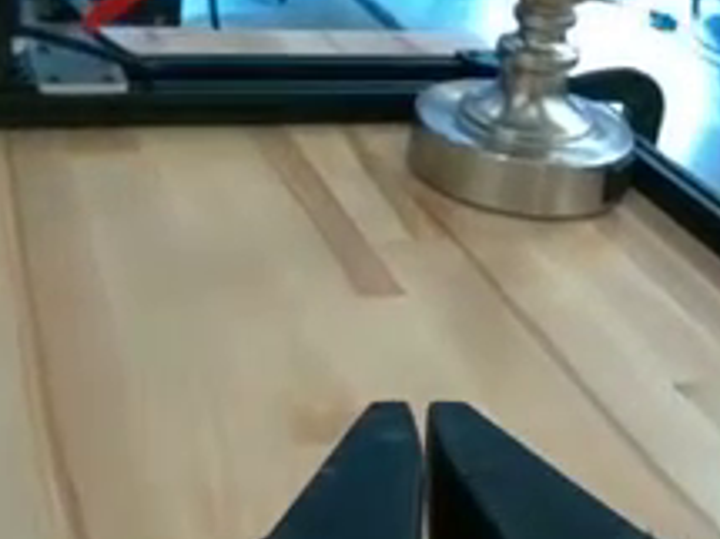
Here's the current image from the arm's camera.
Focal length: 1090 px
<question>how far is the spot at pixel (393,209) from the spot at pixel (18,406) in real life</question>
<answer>Approximately 24.8cm</answer>
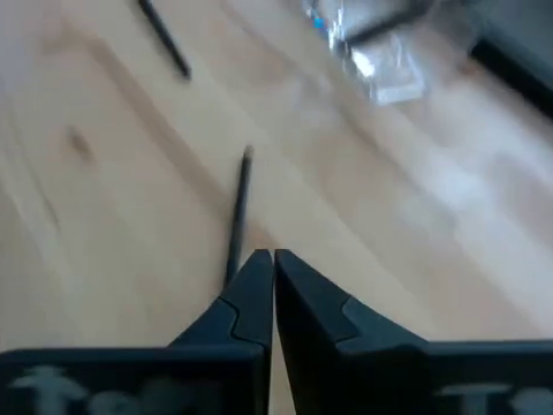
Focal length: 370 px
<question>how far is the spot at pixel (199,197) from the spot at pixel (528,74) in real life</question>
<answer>Approximately 24.9cm</answer>
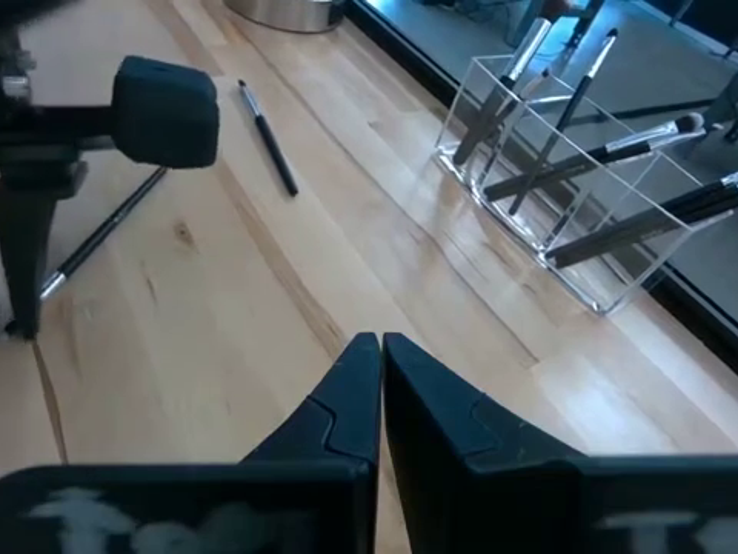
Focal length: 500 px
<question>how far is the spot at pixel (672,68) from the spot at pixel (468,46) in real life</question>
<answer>Approximately 172.8cm</answer>
